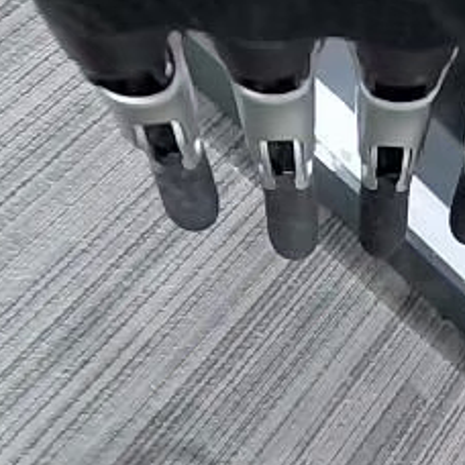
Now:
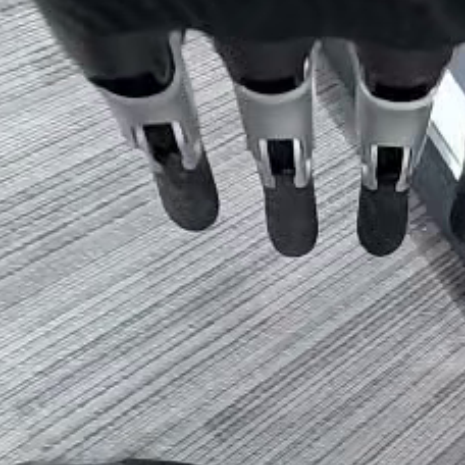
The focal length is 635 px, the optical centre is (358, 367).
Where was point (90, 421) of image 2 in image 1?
out of view
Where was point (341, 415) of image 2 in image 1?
[255, 420]
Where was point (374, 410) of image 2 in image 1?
[288, 406]
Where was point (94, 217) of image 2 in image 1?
out of view
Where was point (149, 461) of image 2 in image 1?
out of view
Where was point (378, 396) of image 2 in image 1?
[289, 390]
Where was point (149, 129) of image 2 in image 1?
on the gripper
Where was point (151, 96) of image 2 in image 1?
on the gripper
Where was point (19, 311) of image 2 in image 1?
out of view
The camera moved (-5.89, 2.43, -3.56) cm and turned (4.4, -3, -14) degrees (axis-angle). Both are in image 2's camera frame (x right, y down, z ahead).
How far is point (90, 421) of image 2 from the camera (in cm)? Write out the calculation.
Same point in image 1: out of view, so can't triangulate
Estimated depth ~ 52.4 cm
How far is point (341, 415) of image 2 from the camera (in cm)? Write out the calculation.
Same point in image 1: (255, 420)
Lens distortion: small
Without the rotation = (255, 420) rotated by (-4.4, 3, 14) degrees = (272, 446)
Disparity in x = 272 - 341 = -69 px
Pixels from centre = 272 - 358 = -86 px
Depth = (focal length * move right - pixels from centre * move ahead) / disparity = (635 * (-5.89) - (-86) * (-3.56)) / (-69) = (-3740.15 - 306.16) / (-69) = -4046.31 / (-69) = 58.6 cm
